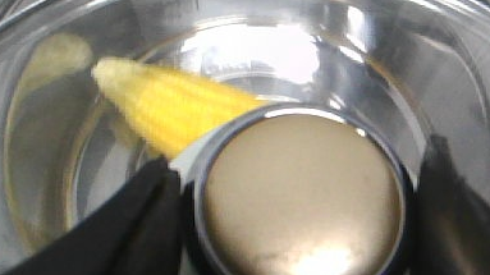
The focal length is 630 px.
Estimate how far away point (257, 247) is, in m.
0.10
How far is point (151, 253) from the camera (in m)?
0.10
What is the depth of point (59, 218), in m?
0.28
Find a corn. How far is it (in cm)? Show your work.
Location: (172, 106)
Edge pixels: (157, 148), (182, 72)
Size in the image = √((182 - 157)² + (148 - 72)²) = 80 px
Physical size ≈ 3.9 cm
Distance = focal length · physical size / size in the image = 630 · 3.9 / 80 = 30.7 cm
